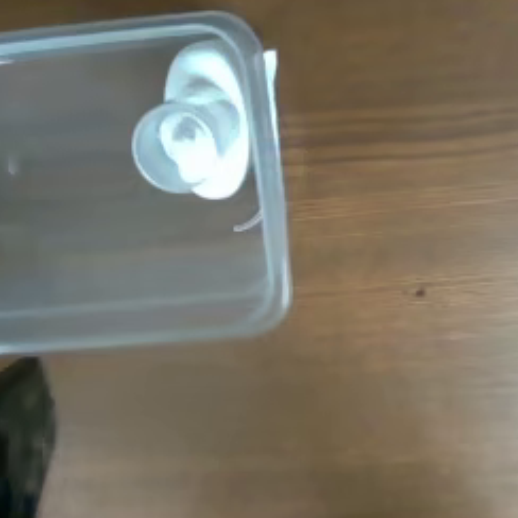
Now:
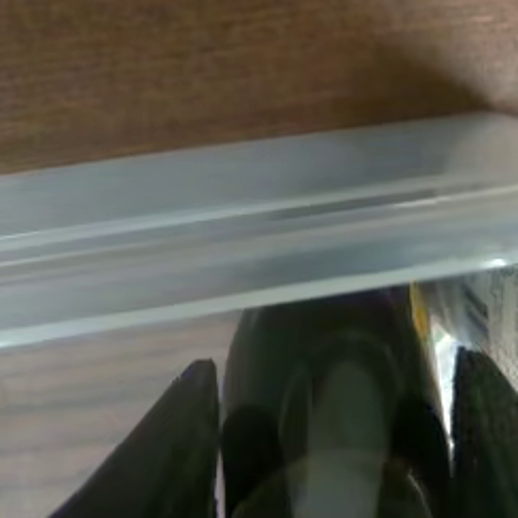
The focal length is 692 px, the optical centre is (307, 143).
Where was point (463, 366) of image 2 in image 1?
on the gripper
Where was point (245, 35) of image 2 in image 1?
out of view
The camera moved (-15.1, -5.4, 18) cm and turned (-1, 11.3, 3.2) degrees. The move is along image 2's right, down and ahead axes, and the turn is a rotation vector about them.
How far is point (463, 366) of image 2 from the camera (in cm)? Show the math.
Match in image 1: it moves with the camera, so can't triangulate
Depth ≈ 8.8 cm
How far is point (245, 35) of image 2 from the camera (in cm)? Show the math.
Match in image 1: out of view, so can't triangulate
Depth ≈ 15.7 cm
